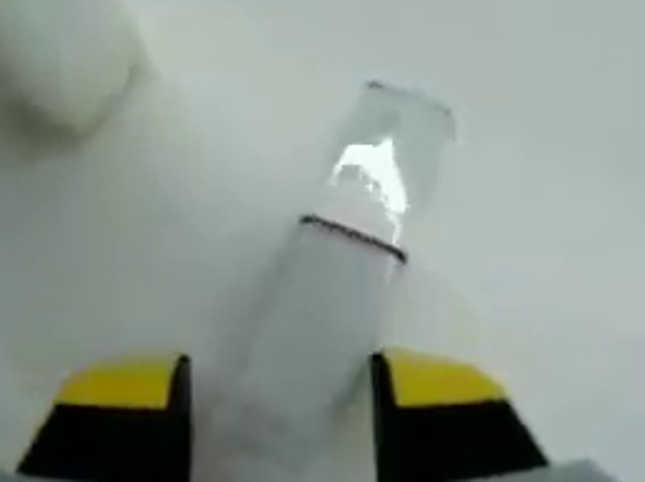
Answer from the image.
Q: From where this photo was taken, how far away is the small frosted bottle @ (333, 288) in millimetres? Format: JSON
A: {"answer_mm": 143}
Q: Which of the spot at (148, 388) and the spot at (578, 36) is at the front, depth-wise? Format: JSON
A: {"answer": "spot at (148, 388)"}
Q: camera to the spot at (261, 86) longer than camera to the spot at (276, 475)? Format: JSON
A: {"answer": true}
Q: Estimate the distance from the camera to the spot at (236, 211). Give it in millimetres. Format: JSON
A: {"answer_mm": 148}
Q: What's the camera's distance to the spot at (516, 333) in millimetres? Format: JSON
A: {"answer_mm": 140}
